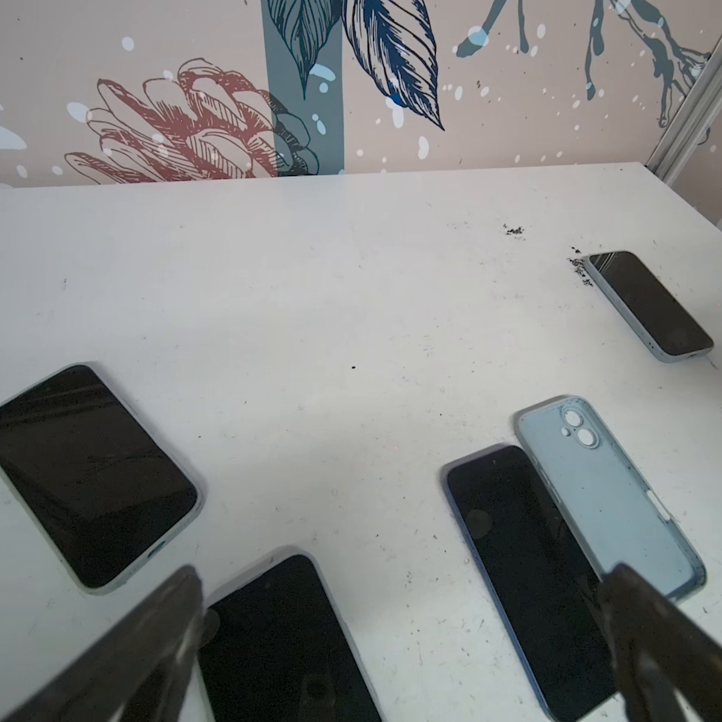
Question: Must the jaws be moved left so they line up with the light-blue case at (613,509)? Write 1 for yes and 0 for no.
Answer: 0

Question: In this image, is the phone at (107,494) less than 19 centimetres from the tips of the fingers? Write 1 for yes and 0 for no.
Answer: 0

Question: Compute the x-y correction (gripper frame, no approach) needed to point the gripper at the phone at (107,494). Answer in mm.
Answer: left: 181, down: 99

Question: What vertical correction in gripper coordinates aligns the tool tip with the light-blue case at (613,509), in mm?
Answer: down: 151

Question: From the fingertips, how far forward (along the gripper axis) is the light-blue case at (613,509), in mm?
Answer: 162

